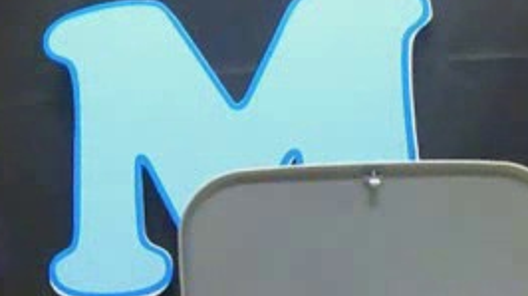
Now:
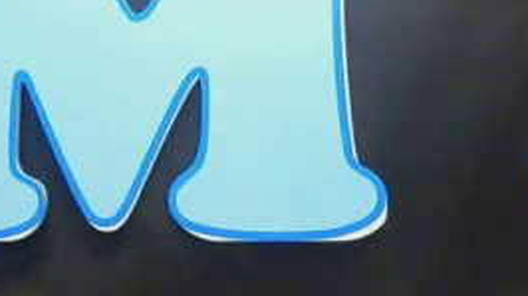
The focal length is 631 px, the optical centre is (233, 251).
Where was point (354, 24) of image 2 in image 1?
[423, 105]
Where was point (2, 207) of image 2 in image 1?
[136, 272]
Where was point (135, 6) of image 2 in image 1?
[235, 95]
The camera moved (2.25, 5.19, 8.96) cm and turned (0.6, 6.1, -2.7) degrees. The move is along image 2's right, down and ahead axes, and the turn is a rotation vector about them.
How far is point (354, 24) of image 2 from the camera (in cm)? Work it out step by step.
Same point in image 1: (423, 105)
Lens distortion: too large to triangulate
Depth by eye ≈ 39.3 cm
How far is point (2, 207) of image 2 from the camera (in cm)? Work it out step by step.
Same point in image 1: (136, 272)
Lens distortion: too large to triangulate
Depth by eye ≈ 40.9 cm
